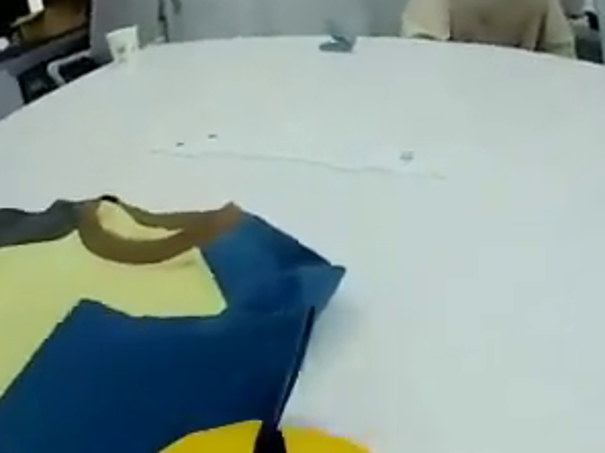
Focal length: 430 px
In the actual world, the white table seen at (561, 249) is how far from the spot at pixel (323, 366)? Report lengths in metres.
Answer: About 0.189m, straight-line.
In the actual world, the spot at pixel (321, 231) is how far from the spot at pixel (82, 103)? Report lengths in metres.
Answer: About 0.546m, straight-line.
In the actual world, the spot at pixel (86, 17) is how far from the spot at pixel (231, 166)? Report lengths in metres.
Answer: About 2.248m, straight-line.
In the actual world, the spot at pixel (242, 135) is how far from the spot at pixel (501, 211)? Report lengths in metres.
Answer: About 0.271m, straight-line.
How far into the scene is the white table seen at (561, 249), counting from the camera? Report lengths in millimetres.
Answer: The camera is 266mm from the white table seen at (561, 249).
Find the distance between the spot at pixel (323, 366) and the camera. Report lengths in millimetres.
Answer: Its depth is about 207mm.
